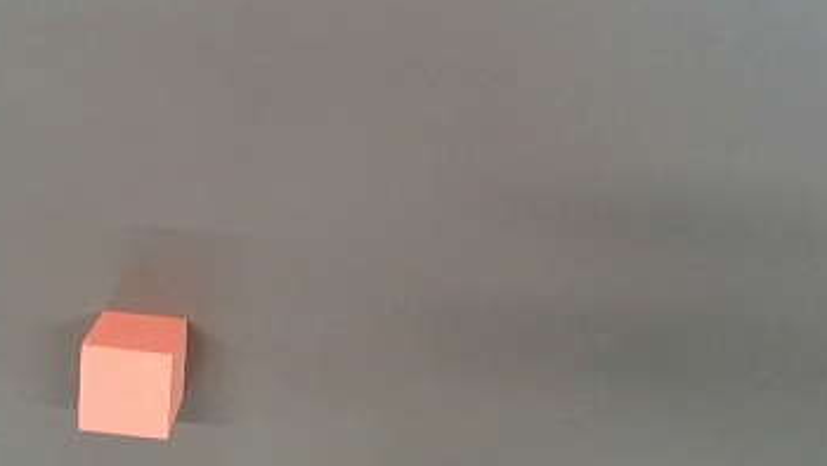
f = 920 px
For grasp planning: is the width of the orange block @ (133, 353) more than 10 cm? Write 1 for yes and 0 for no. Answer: 0
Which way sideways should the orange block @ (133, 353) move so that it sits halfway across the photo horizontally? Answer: right
